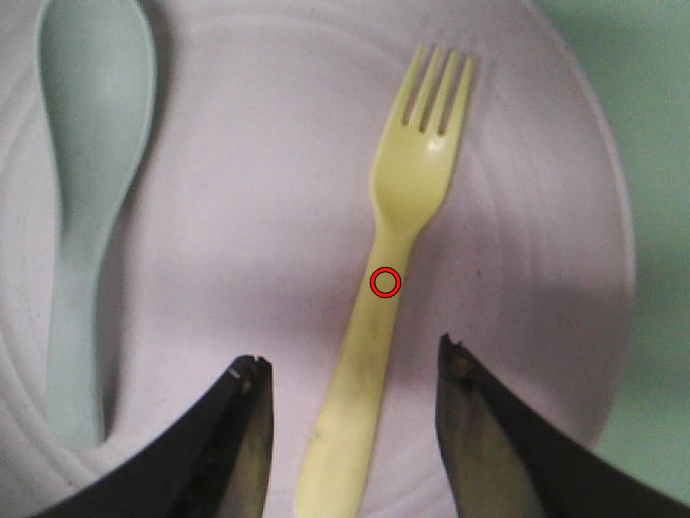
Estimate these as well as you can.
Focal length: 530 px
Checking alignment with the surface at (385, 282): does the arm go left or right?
right
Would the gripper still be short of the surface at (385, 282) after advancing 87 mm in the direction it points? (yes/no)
no
